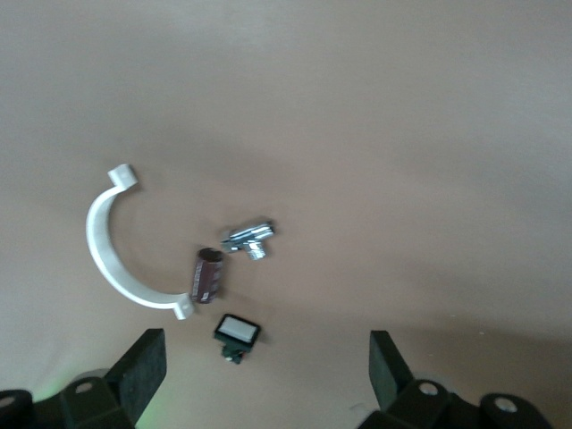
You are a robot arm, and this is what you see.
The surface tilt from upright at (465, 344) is 90°.
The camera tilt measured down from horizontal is 66°.
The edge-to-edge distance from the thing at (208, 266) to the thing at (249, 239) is 1.8 cm.
